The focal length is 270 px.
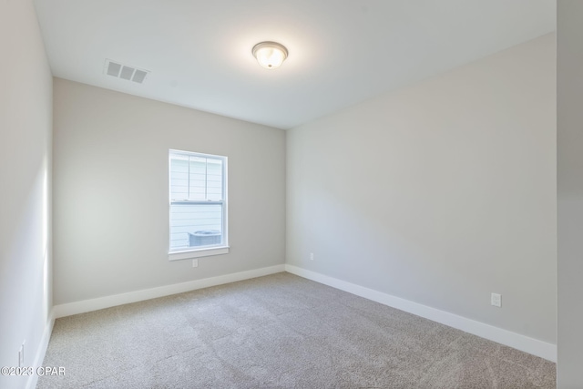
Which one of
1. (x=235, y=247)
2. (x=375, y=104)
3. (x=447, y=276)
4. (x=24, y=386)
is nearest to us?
(x=24, y=386)

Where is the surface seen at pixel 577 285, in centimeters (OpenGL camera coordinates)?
(96, -31, -90)

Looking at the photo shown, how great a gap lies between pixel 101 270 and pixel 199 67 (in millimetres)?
2701

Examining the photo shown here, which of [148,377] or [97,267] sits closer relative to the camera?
[148,377]

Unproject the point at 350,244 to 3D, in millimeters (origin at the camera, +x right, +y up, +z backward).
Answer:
(864, -737, -3926)

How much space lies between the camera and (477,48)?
8.13ft

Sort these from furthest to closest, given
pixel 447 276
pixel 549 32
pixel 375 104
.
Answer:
1. pixel 375 104
2. pixel 447 276
3. pixel 549 32

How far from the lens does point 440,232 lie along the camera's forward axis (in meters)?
2.95

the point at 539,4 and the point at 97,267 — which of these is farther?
the point at 97,267

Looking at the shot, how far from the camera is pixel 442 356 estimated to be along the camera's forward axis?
2.26 metres

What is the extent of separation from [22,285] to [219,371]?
56.7 inches

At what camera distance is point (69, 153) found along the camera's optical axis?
3113 millimetres

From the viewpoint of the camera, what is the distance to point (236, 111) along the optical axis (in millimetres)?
4172

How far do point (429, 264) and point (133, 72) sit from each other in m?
3.94

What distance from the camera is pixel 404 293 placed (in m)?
3.25

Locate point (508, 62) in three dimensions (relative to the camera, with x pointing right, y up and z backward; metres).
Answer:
(2.01, 1.22, -2.47)

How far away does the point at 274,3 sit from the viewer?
1.94m

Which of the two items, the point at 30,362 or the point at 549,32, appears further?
the point at 549,32

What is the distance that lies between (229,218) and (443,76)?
3.53 meters

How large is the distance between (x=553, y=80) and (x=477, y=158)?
0.81 meters

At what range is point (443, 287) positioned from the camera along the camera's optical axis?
2.91 m

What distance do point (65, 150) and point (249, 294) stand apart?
2.87 meters

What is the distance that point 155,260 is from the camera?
12.1 feet
